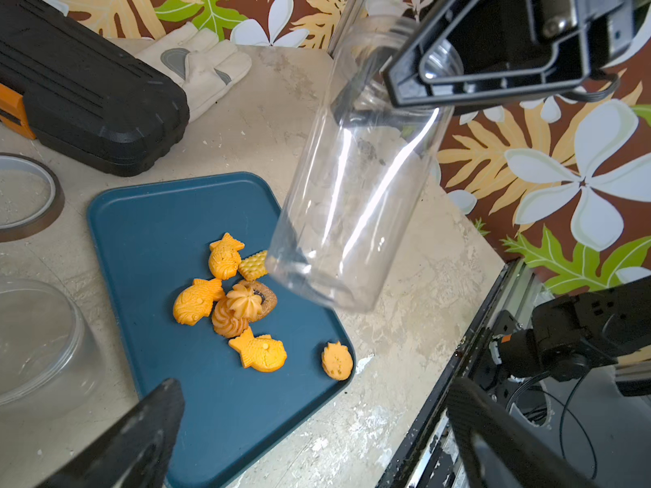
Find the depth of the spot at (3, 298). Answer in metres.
0.146 m

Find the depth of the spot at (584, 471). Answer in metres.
0.444 m

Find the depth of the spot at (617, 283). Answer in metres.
0.581 m

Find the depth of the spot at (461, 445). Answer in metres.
0.090 m

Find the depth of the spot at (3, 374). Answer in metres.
0.134 m

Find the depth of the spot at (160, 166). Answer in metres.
0.359 m

